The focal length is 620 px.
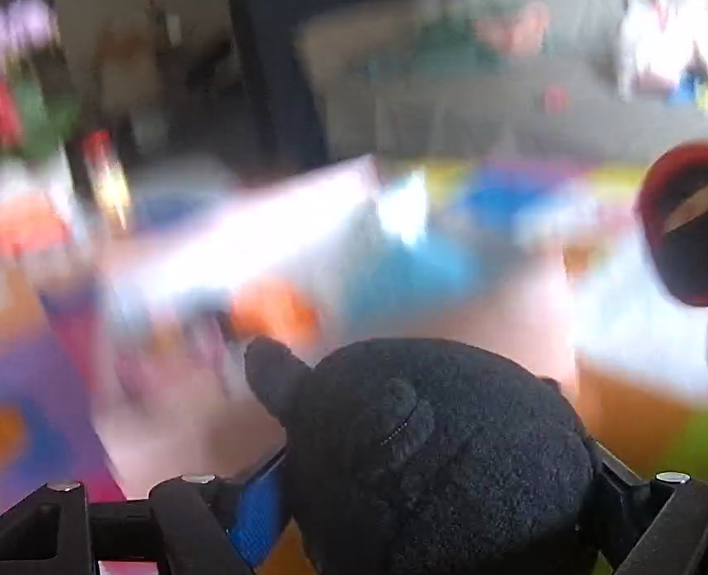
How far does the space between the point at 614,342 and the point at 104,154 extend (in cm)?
120.0

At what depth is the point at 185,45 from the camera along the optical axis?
396.6 cm

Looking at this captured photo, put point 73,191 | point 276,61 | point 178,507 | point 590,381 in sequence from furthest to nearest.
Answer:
point 276,61 > point 73,191 > point 590,381 > point 178,507

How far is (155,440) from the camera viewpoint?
0.203 metres

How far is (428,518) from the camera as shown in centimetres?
10.9

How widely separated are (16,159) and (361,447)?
1244mm

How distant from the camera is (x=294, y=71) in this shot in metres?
2.171

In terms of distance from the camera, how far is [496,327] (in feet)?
0.810

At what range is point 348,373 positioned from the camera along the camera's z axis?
127 millimetres

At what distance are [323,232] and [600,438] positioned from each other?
23.6 cm

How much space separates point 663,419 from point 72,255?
1.674 ft

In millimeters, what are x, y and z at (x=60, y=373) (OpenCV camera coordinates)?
(-197, 55, 375)

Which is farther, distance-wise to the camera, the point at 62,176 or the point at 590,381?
the point at 62,176

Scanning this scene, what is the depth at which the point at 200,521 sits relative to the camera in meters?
0.087

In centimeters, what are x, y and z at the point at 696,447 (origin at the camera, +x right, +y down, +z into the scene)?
(13.8, 6.6, 21.6)

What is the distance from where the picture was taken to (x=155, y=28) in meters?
3.714

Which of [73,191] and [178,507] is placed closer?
[178,507]

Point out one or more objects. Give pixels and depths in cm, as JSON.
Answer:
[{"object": "black plush toy", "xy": [438, 438], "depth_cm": 11.5}]
